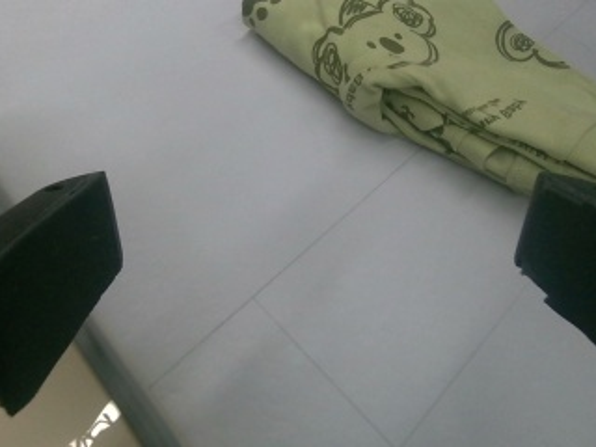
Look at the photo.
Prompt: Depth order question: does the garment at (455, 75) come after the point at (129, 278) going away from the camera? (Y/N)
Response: Y

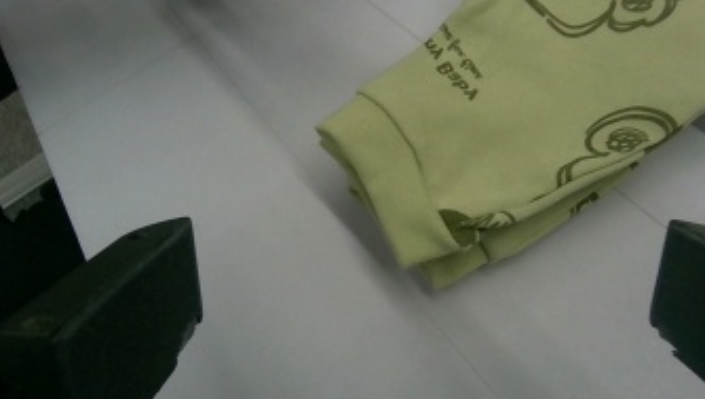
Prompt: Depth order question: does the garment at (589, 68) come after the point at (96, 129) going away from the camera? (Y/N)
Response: N

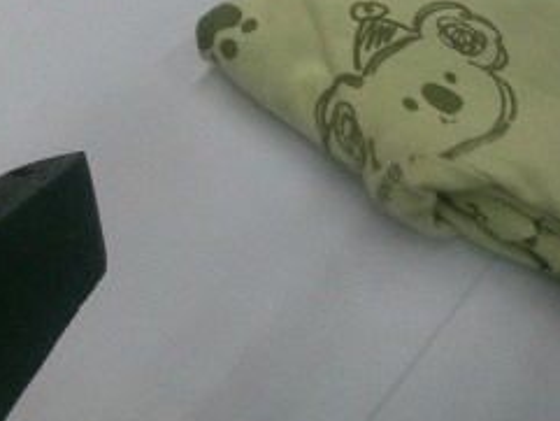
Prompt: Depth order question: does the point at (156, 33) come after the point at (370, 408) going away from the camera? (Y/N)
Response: Y

